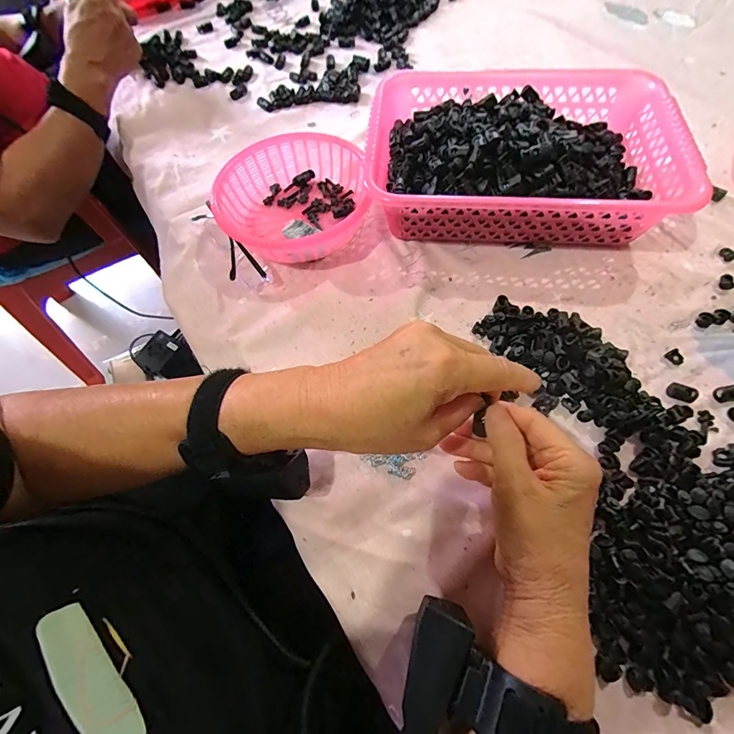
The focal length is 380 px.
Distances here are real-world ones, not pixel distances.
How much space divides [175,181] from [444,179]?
0.337m

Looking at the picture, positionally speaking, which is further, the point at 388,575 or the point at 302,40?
the point at 302,40

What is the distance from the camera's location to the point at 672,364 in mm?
340

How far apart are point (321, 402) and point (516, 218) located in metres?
0.278

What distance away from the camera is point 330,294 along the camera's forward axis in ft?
1.288

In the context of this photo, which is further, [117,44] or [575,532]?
[117,44]

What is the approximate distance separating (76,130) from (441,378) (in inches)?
23.47

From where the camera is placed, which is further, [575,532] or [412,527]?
[412,527]

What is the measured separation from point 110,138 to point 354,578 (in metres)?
0.691

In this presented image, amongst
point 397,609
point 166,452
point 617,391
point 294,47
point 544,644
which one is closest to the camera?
point 544,644

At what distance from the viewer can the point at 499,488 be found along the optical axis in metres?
0.235

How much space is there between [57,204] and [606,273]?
68.0 centimetres

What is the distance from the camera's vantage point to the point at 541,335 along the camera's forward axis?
0.336 meters

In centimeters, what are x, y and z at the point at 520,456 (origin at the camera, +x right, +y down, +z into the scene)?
(9.6, 5.6, 23.8)

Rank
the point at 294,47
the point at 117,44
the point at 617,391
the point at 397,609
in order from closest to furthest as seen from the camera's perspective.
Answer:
1. the point at 397,609
2. the point at 617,391
3. the point at 117,44
4. the point at 294,47

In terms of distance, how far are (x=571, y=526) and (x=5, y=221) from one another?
0.696 metres

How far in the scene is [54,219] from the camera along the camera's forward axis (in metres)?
0.516

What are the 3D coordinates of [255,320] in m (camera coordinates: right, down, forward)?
(-0.112, -0.046, 0.381)

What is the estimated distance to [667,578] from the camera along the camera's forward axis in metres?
0.256

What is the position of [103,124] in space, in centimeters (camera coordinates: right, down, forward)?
(-37.9, -34.8, 54.8)

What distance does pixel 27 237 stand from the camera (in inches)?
20.21

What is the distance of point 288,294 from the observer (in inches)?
15.61

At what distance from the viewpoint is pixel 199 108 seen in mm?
545
